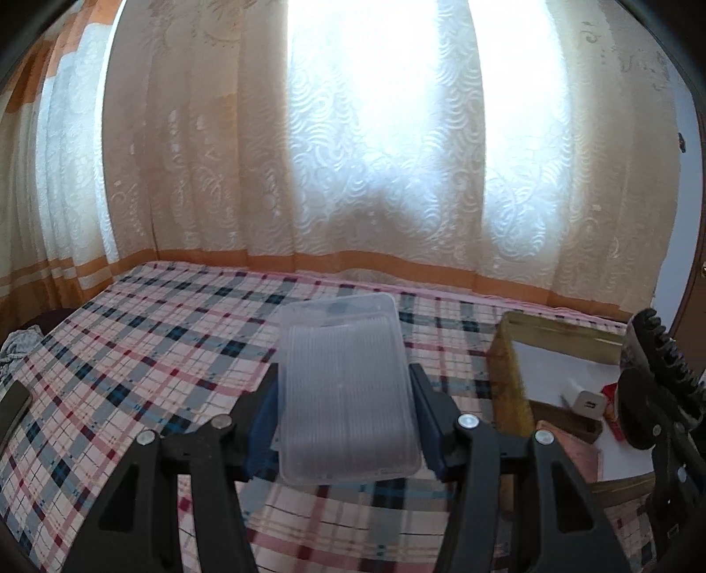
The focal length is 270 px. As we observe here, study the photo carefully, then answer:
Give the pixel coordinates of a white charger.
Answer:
(585, 403)

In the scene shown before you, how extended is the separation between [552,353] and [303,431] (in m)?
0.30

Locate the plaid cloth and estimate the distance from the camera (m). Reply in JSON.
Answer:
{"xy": [155, 353], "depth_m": 0.237}

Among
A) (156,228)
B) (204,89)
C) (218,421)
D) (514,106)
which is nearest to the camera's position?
(218,421)

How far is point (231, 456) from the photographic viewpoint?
0.216ft

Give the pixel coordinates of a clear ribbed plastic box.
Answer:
[347,388]

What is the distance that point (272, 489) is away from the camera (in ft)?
0.45

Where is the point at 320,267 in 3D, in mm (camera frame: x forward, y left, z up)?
(410, 38, 52)

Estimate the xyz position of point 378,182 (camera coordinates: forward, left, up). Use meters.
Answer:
(0.362, -0.048, 0.172)

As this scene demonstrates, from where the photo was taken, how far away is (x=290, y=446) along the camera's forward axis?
0.09m

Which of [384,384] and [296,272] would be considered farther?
[296,272]

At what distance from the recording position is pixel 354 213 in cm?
38.6

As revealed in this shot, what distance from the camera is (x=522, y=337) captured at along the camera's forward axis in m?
0.25

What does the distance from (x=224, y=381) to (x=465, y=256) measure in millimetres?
346

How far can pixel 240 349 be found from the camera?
0.26 metres

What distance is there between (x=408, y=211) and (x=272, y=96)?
249 mm

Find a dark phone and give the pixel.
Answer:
[13,410]

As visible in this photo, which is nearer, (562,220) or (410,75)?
(410,75)

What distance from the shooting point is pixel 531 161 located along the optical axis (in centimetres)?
25.8

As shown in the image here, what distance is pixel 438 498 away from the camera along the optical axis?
0.13 meters

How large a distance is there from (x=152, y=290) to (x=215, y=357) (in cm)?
22.7
